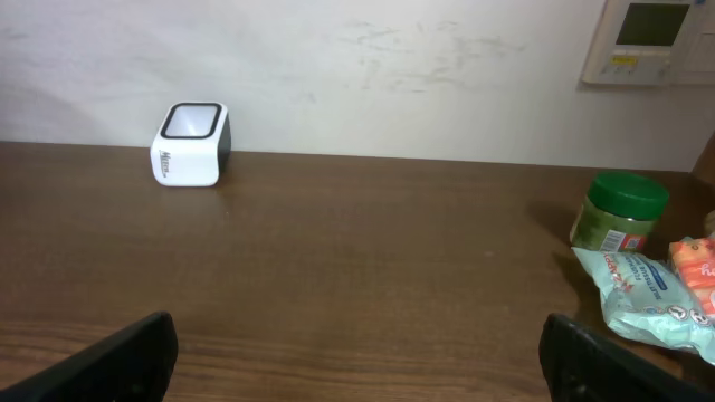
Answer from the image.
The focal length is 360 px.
How far away does point (543, 135) sit from the point where this was shot? Measure in cm.
Answer: 59.7 cm.
Q: distance between point (543, 135) and point (106, 284)? Measure in cm.
Answer: 63.3 cm.
Point (203, 85) or point (106, 284), farther from camera?
Answer: Point (203, 85).
Give me the range from the camera to point (32, 342). Measure in cm.
Answer: 28.4 cm.
I'd like the distance from the camera to point (286, 381). Measure in cm.
Answer: 26.3 cm.
Quick one: how much further out is point (551, 175) than point (446, 212)? Measure in cm.
Answer: 10.9 cm.
Next, the distance between point (551, 175) and point (203, 85). Measure in cm.
Answer: 58.1 cm.
Distance between point (446, 212) and point (286, 381) please
Measure in cm.
Answer: 29.6 cm.
